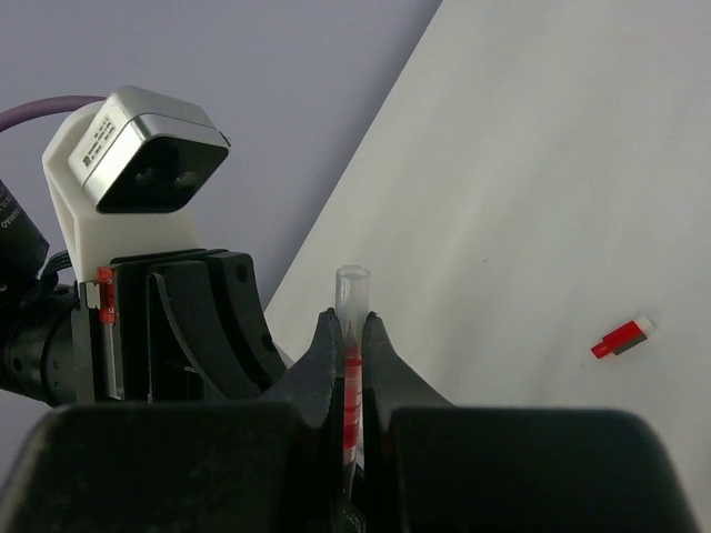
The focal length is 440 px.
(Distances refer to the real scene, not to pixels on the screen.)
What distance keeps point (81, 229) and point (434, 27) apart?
0.62m

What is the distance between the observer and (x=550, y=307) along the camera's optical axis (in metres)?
0.34

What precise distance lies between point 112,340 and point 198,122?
8.7 centimetres

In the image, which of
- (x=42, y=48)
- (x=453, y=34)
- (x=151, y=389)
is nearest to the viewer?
(x=151, y=389)

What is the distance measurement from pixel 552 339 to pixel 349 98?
0.48 meters

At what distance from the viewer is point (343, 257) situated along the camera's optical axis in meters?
0.56

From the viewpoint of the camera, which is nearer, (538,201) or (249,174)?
(538,201)

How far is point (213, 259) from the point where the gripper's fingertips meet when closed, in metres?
0.07

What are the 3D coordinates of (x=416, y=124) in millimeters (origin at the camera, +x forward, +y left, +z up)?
(569, -73, 192)

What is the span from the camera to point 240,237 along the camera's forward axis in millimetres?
626

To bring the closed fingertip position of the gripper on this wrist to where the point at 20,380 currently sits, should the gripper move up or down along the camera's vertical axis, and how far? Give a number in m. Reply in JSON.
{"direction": "down", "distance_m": 0.029}

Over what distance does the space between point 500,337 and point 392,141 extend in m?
0.33

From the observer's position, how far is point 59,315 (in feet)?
0.63

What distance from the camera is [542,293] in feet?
1.16

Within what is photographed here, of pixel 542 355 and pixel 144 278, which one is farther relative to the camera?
pixel 542 355

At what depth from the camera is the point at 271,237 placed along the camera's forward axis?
653mm

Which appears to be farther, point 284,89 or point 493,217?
point 284,89

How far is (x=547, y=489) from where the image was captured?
0.03 m

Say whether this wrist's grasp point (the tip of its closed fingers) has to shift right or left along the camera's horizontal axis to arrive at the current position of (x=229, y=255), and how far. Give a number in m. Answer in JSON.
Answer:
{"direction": "left", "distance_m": 0.053}

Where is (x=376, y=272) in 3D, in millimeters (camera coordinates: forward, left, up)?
(506, -19, -2)

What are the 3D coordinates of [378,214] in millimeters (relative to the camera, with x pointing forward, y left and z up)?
(549, -23, 71)

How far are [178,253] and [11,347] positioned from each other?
0.09 meters

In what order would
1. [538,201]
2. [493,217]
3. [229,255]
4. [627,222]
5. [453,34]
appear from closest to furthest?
[229,255]
[627,222]
[538,201]
[493,217]
[453,34]

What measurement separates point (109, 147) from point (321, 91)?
1.729 feet

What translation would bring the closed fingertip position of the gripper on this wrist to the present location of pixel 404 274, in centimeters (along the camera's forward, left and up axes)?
(32.3, -5.0, 1.6)

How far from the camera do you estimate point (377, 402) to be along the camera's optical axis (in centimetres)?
7.5

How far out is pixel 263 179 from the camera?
62.1 centimetres
